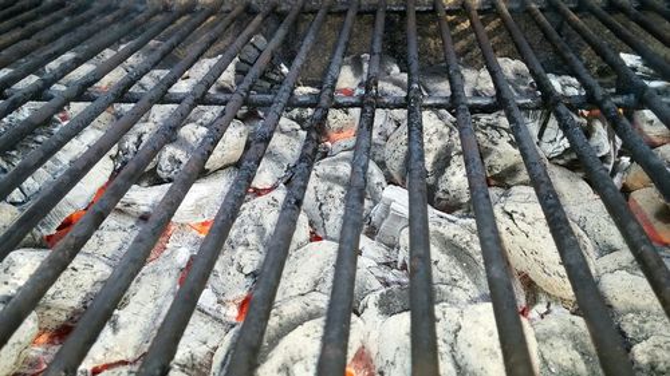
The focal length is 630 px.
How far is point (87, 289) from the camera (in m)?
0.30
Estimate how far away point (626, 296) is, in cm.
28.2
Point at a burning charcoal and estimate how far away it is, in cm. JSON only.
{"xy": [140, 312], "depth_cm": 29.1}
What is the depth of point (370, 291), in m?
0.29
